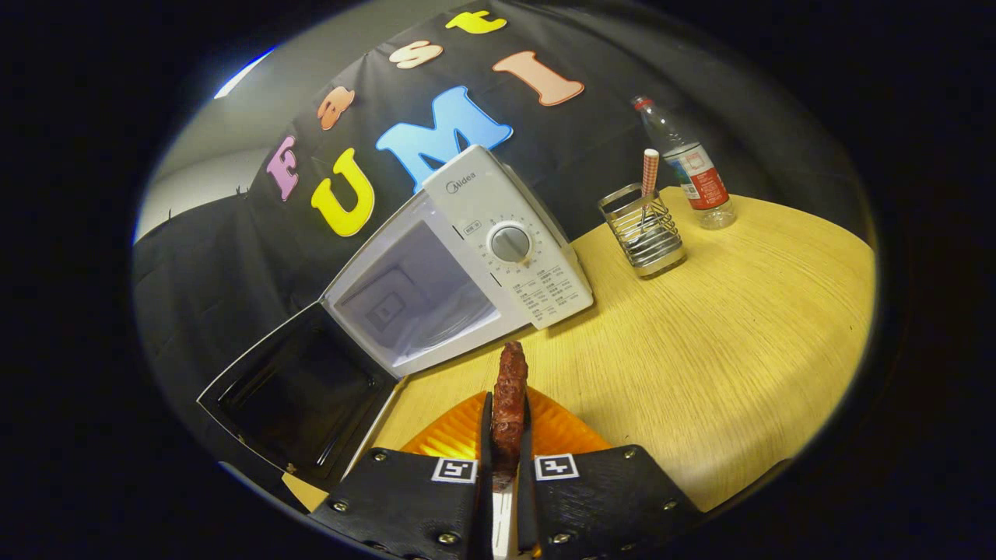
(1) camera frame is x right, y down, z forward. where is the round dial, in cm?
Solution: 0.4, -5.6, 24.6
(2) Compute the position of the food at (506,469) relative to the camera in cm. Axis convention: x right, y down, z forward.
Solution: 0.0, 8.5, 8.0
(3) Output the position of the bottle relative to the camera: x, y, z in cm, axes x right, y down, z forward.
Solution: 20.7, -18.5, 20.1
